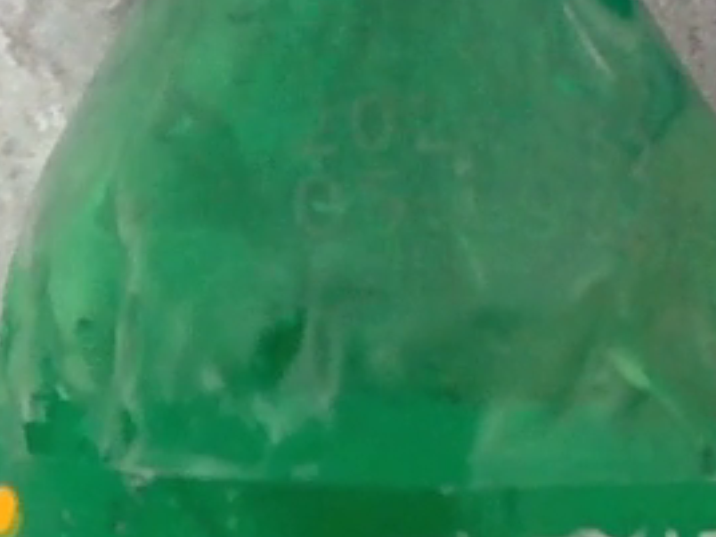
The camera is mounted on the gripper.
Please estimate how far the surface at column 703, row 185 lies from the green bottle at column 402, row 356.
Looks like 2.4 centimetres.

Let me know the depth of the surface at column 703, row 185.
Depth: 6.5 centimetres.

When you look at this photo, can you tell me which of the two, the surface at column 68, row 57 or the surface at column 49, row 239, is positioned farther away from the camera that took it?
The farther one is the surface at column 68, row 57.

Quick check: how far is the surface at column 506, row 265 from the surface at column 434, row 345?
It's about 0.6 centimetres.

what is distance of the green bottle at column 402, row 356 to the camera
I'd estimate 5.4 centimetres.

